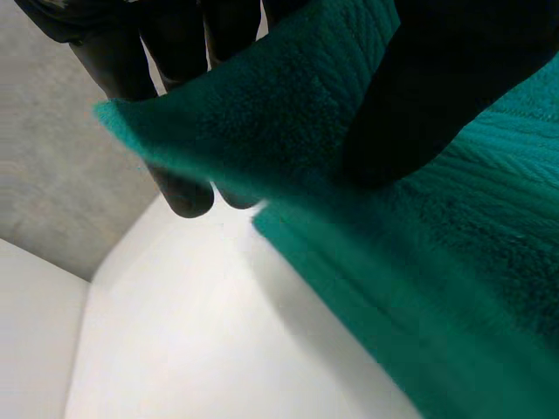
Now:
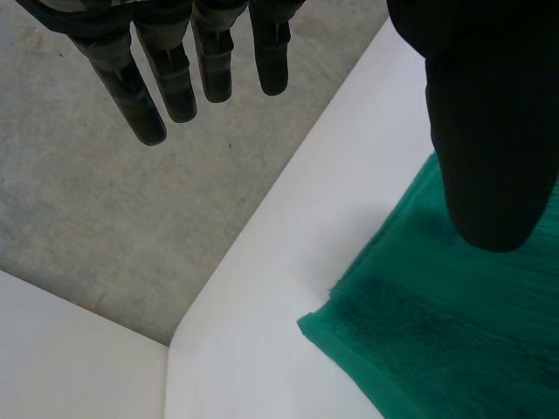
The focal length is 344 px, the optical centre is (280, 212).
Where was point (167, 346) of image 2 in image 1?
[88, 281]
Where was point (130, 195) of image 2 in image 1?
[57, 120]
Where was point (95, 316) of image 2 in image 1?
[8, 244]
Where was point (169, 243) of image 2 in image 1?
[99, 176]
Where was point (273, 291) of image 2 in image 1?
[199, 224]
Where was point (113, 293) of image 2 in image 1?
[32, 223]
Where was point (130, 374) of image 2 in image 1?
[44, 303]
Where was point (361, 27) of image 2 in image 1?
out of view
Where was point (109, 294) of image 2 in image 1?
[26, 223]
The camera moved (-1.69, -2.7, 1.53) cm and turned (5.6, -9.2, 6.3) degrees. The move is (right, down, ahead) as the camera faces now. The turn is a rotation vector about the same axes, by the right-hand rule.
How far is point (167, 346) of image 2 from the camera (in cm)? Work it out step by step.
Same point in image 1: (88, 281)
Lens distortion: small
Without the rotation = (88, 281) rotated by (-5.6, 9.2, -6.3) degrees = (161, 328)
Shift in y = 328 - 346 = -18 px
Pixels from centre = 328 - 212 = 116 px
Depth = (focal length * move down - pixels from centre * move ahead) / shift = (344 * (-2.7) - 116 * 1.53) / (-18) = (-928.8 - 177.48) / (-18) = -1106.28 / (-18) = 61.5 cm
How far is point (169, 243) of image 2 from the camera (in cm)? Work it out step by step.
Same point in image 1: (99, 176)
Lens distortion: small
Without the rotation = (99, 176) rotated by (-5.6, 9.2, -6.3) degrees = (164, 227)
Shift in y = 227 - 243 = -16 px
Pixels from centre = 227 - 212 = 15 px
Depth = (focal length * move down - pixels from centre * move ahead) / shift = (344 * (-2.7) - 15 * 1.53) / (-16) = (-928.8 - 22.95) / (-16) = -951.75 / (-16) = 59.5 cm
